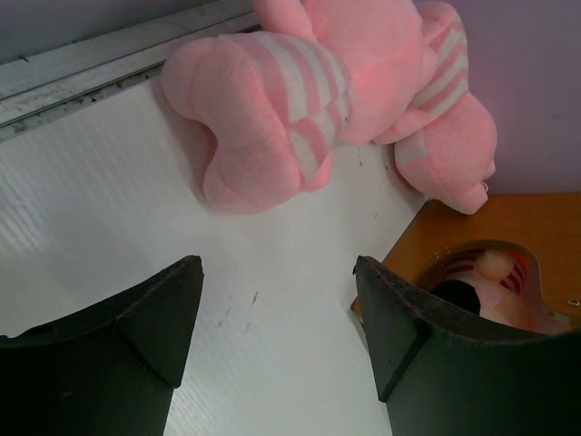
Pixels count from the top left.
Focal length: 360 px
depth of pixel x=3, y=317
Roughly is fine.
150mm
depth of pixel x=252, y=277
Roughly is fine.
241mm
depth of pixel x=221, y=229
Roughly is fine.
224mm
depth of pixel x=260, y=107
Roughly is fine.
160mm
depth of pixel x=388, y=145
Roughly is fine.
354mm
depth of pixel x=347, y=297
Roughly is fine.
312mm
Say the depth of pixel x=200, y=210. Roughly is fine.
213mm
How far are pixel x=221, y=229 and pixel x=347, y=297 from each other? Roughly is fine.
142mm
